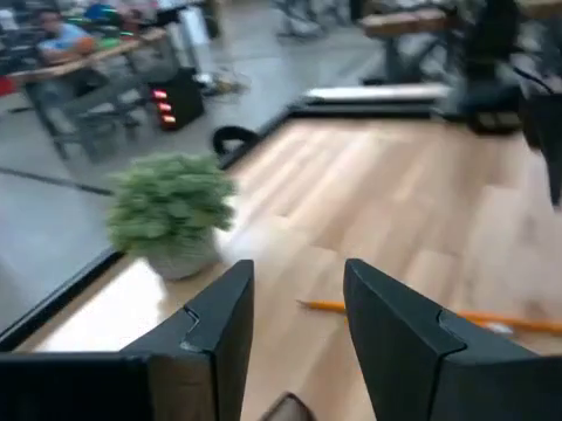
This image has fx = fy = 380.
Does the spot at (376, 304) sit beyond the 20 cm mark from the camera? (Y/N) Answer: N
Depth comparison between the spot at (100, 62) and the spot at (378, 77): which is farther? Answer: spot at (100, 62)
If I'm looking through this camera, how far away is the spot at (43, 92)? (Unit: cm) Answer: 347
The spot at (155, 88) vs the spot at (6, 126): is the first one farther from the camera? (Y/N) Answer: N
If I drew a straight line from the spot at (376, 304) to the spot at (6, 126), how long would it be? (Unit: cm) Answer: 658
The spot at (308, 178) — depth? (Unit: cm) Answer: 60
